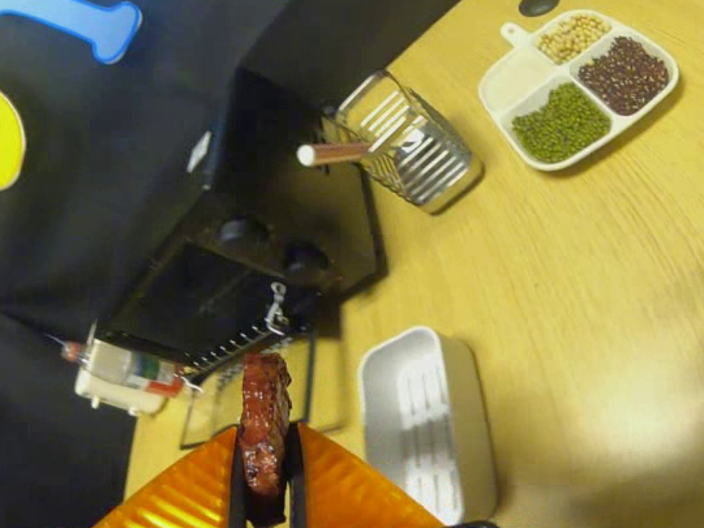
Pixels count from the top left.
the spot at (x=138, y=11) depth ... 407 millimetres.
the spot at (x=97, y=112) to the spot at (x=138, y=11) dist ... 204 millimetres.
real distance the spot at (x=586, y=81) to the spot at (x=279, y=505) ... 341 millimetres.
the spot at (x=279, y=505) depth value ... 97 millimetres.
the spot at (x=558, y=320) camera range ... 239 millimetres.
depth at the spot at (x=516, y=460) ... 215 millimetres.
nearest to cam (the spot at (x=586, y=81)|the spot at (x=97, y=112)) ... The spot at (x=586, y=81).
